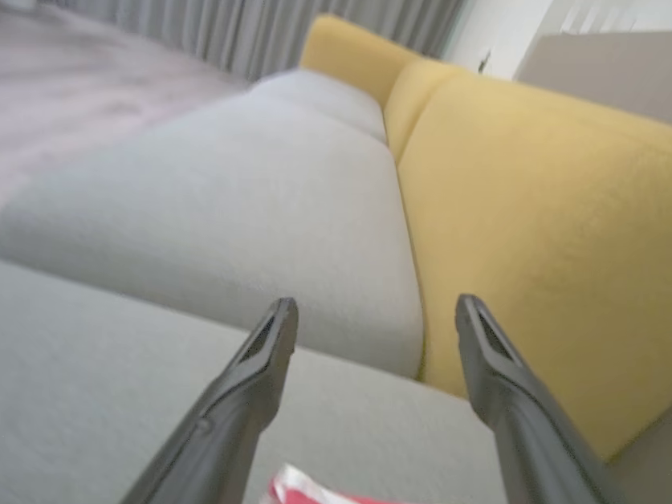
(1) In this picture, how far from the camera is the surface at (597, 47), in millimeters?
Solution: 1029 mm
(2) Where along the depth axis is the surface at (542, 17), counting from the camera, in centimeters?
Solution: 141.7 cm
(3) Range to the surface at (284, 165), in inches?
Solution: 30.8 in
